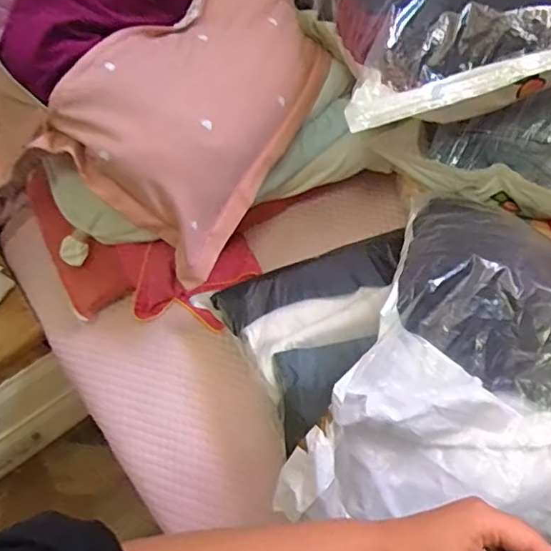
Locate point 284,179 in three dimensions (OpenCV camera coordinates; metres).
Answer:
(0.019, -0.166, 0.941)

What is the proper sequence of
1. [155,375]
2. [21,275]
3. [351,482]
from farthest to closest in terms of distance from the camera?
[21,275] → [155,375] → [351,482]

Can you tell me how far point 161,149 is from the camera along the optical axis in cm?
78.7

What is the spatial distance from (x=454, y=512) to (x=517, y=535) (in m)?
0.043

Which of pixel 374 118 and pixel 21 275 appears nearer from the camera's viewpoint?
pixel 374 118

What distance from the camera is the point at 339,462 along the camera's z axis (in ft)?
2.027

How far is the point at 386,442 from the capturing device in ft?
2.091

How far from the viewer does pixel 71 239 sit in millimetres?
939

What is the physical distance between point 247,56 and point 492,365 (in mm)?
578

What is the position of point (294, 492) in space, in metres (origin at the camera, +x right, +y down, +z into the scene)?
(0.025, 0.247, 0.634)

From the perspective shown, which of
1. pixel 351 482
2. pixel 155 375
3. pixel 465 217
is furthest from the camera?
pixel 155 375

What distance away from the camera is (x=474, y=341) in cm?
61.5

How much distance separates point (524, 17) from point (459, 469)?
1.870 ft

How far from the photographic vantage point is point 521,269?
2.072 feet

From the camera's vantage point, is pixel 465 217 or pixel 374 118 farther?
pixel 465 217

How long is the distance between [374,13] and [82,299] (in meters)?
0.658

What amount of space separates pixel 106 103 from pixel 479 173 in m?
0.562

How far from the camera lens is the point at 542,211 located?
83.5cm

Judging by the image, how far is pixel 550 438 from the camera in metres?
0.598

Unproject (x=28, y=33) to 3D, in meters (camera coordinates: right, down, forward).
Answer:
(-0.311, -0.314, 0.753)

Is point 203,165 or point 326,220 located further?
point 326,220

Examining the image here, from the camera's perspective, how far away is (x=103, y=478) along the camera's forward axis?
1351 mm

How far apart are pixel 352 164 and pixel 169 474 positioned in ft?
1.941
